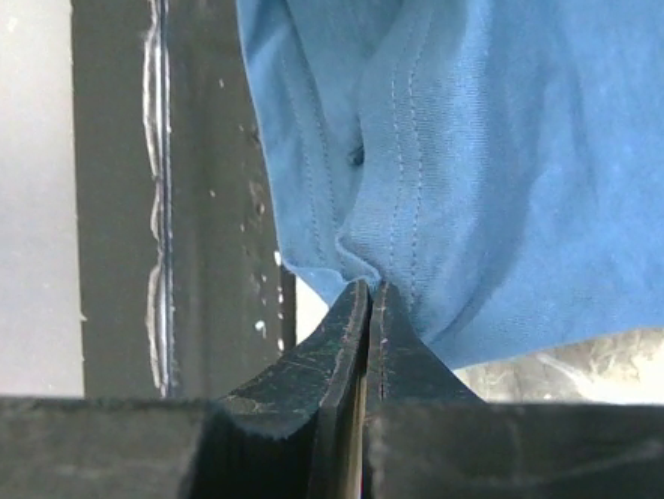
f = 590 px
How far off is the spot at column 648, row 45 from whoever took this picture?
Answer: 17.5cm
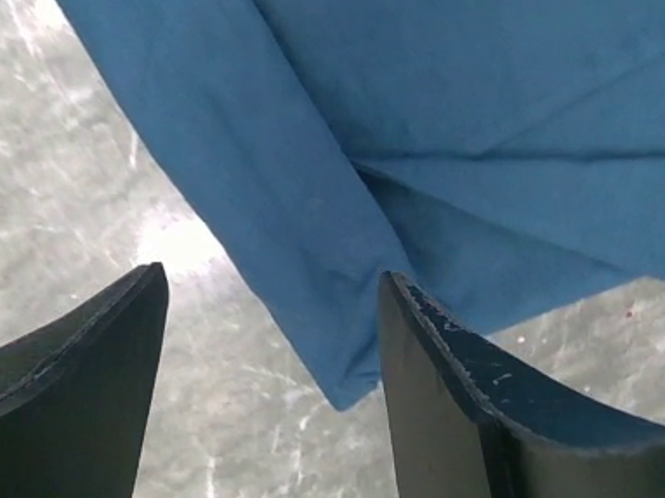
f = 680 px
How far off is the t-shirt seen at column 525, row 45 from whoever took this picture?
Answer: 27.7cm
